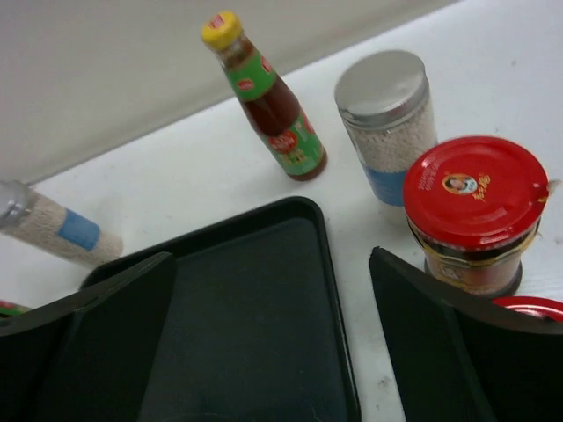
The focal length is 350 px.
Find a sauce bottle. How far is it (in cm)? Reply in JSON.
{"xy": [276, 116], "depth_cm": 32.2}
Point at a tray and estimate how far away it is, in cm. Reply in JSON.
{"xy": [252, 351], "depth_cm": 32.7}
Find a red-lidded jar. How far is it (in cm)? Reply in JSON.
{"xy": [476, 193], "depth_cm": 16.9}
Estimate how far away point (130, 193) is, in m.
0.548
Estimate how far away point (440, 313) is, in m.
0.083
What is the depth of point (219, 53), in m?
0.276
